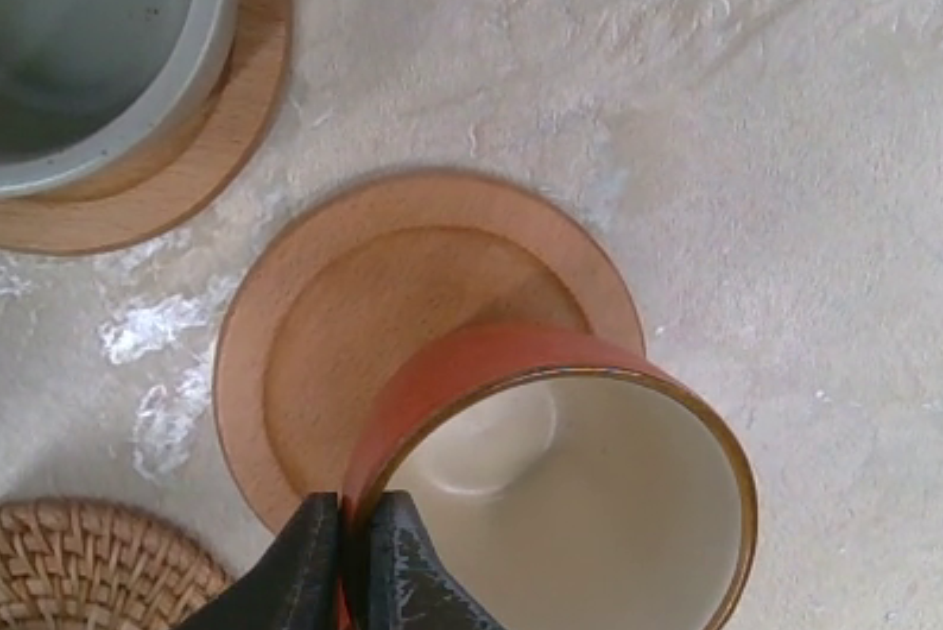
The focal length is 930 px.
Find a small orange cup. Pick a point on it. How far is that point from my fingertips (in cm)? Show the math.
Where the fingertips would meet: pixel (359, 510), depth ~ 14.8 cm
Small orange cup: pixel (585, 495), depth ~ 18.0 cm
Ahead = object depth - fingertip depth = 18.0 - 14.8 = 3.2 cm
Right of the fingertips ~ 4.2 cm
Down from the fingertips ~ 0.2 cm
Total distance = sqrt(ahead**2 + right**2 + down**2) = sqrt(3.2**2 + 4.2**2 + 0.2**2) = 5.3 cm
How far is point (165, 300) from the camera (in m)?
0.189
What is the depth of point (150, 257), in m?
0.187
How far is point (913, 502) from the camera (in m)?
0.215
